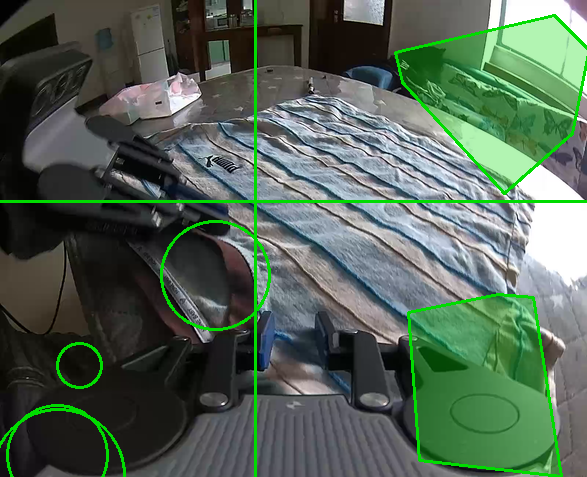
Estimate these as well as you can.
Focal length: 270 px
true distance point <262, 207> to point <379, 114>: 32.4 centimetres
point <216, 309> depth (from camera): 16.7 centimetres
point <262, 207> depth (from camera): 23.6 centimetres
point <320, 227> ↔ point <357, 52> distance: 251.6 centimetres
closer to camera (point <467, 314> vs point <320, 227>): point <467, 314>
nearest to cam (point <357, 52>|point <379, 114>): point <379, 114>
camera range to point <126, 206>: 13.9 centimetres
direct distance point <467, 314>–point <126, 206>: 23.7 centimetres
